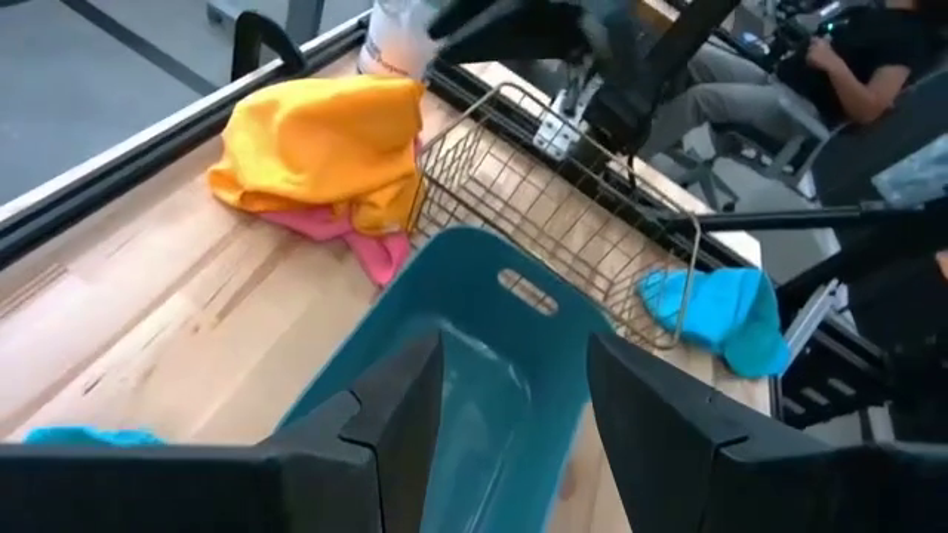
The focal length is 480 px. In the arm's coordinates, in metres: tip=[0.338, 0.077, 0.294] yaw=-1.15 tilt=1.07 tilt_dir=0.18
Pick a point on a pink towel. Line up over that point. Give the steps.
Pink towel: pixel (382, 250)
Where the gripper would land: below the image
Error right in the image ≈ 0.007 m
Error up in the image ≈ 0.272 m
Image right, in the arm's axes = (cos(yaw), sin(yaw)) = (cos(-1.15), sin(-1.15)) = (0.408, -0.913)
Image up, in the arm's axes = (-sin(yaw), cos(yaw)) = (0.913, 0.408)
Move = error right · image right + error up · image up = 0.007 · (0.408, -0.913) + 0.272 · (0.913, 0.408) = (0.251, 0.105) m
New position = tip + move = (0.338, 0.077) + (0.251, 0.105) = (0.589, 0.182) m
Distance to move = √(0.251² + 0.105²) = 0.272 m
Already lined up (within 0.02 m)? 0.272 ≥ 0.02, so no
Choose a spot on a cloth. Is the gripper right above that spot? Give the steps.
Cloth: pixel (317, 135)
Where the gripper would land: below the image
Error right in the image ≈ -0.080 m
Error up in the image ≈ 0.314 m
Image right, in the arm's axes = (cos(yaw), sin(yaw)) = (cos(-1.15), sin(-1.15)) = (0.408, -0.913)
Image up, in the arm's axes = (-sin(yaw), cos(yaw)) = (0.913, 0.408)
Move = error right · image right + error up · image up = -0.080 · (0.408, -0.913) + 0.314 · (0.913, 0.408) = (0.254, 0.201) m
New position = tip + move = (0.338, 0.077) + (0.254, 0.201) = (0.592, 0.278) m
Distance to move = √(0.254² + 0.201²) = 0.324 m
Lined up (within 0.02 m)? 0.324 ≥ 0.02, so no
